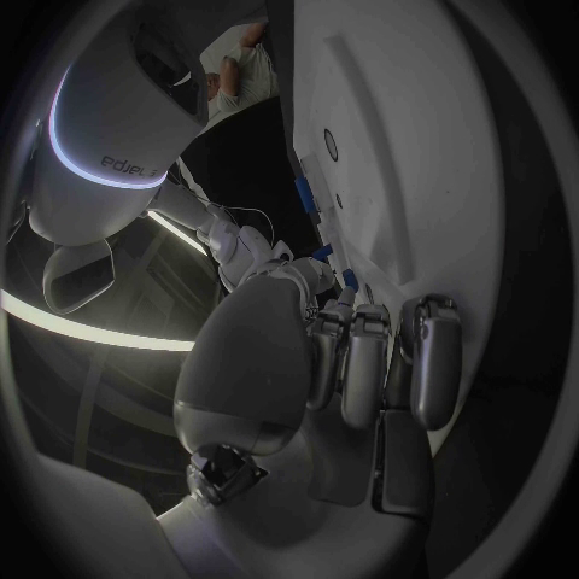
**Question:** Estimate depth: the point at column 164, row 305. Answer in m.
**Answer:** 2.618 meters.

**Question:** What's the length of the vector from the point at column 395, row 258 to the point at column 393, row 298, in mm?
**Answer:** 32 millimeters.

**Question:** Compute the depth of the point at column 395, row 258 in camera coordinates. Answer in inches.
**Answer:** 2.8 inches.

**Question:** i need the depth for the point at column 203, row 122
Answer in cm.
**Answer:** 17.3 centimeters.

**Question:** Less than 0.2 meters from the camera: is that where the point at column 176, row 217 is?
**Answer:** Nope.

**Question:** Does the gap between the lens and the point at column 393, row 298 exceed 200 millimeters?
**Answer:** Nope.

